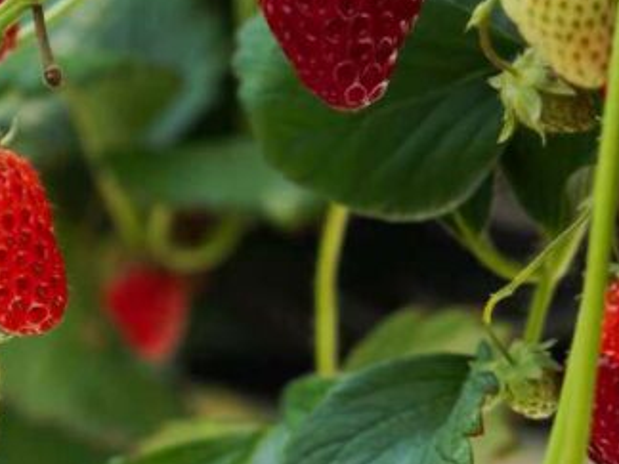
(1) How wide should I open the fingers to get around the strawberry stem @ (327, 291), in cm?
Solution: About 0.5 cm.
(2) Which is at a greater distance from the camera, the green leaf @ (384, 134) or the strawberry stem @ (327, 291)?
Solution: Farther: the strawberry stem
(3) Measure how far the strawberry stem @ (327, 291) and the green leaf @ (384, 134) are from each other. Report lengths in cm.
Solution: My estimate is 10.6 cm.
